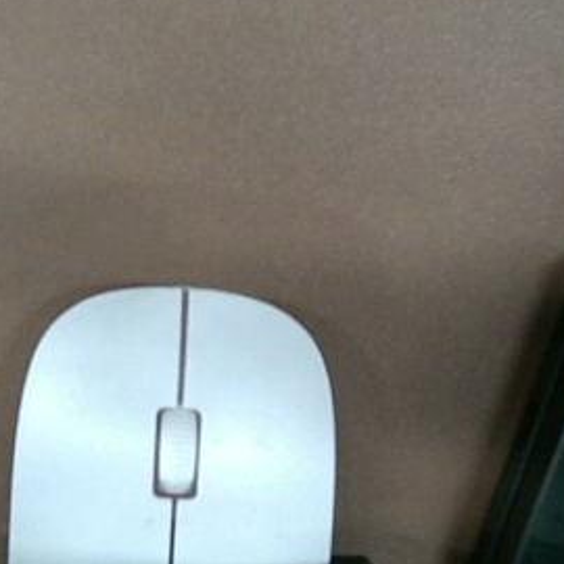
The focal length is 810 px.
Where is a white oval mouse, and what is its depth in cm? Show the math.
Pixel: (174, 504)
Edge pixels: (9, 546), (331, 546)
Size in pixels = 331 − 9 = 322 px
True size ≈ 5.4 cm
Distance from the camera = focal length × true size ÷ size in pixels = 810 × 5.4 ÷ 322 = 13.6 cm
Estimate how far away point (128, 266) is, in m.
0.15
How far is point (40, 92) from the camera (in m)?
0.14
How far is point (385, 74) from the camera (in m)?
0.14
